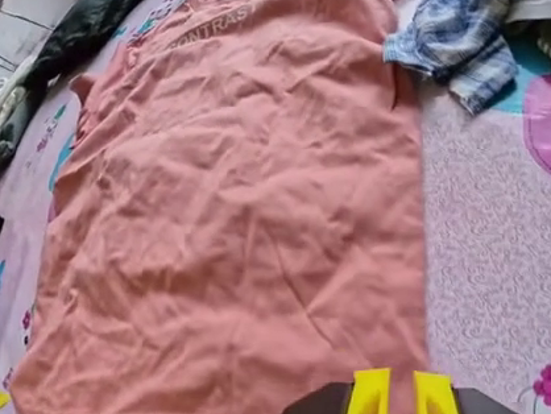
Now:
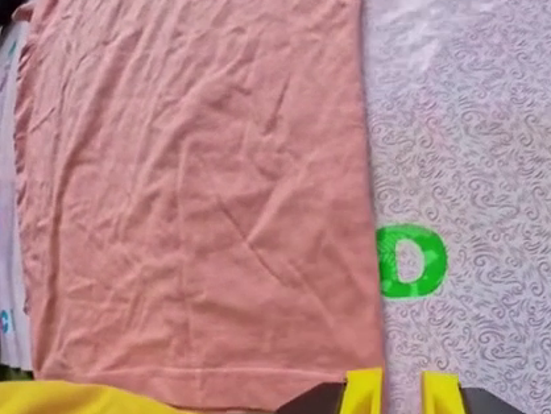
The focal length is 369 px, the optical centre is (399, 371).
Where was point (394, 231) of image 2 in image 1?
out of view
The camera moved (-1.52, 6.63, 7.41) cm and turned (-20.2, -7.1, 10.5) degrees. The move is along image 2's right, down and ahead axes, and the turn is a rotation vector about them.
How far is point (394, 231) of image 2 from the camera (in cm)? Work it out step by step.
Match in image 1: out of view, so can't triangulate
Depth ~ 16.9 cm
